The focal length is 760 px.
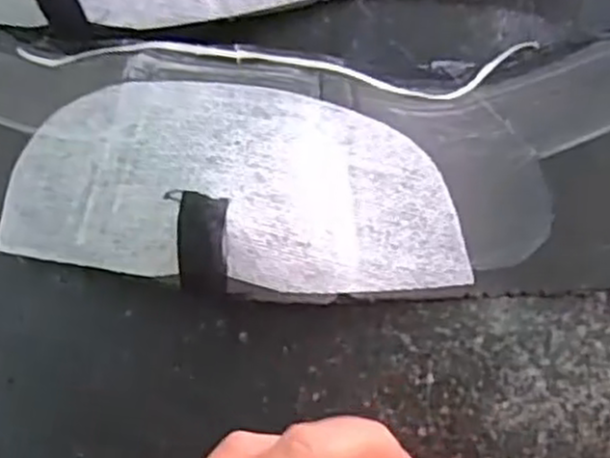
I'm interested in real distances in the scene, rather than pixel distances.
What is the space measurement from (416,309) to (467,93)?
7.2 cm

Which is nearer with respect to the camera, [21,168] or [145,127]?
[145,127]

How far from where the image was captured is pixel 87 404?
251mm

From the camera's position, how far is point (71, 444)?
0.815 ft

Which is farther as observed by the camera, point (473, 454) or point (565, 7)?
point (565, 7)

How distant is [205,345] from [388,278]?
65 millimetres

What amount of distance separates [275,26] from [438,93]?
0.200 feet

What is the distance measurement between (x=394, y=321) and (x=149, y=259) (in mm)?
80

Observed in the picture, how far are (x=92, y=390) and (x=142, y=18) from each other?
0.398 feet

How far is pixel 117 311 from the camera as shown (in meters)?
0.26

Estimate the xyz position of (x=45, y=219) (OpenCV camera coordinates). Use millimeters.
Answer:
(-83, -3, 248)

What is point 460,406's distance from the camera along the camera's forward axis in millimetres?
238

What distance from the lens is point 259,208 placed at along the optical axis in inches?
8.76

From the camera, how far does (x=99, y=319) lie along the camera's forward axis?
25.5cm

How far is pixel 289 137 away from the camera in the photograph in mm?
231

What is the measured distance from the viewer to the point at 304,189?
0.23m

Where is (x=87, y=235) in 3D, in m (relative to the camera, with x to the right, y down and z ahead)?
(-0.068, 0.002, 0.239)

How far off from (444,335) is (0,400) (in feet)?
0.49

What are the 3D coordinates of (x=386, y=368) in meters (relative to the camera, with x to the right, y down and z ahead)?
(0.026, 0.045, 0.243)

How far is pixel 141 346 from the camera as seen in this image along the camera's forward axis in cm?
25.4
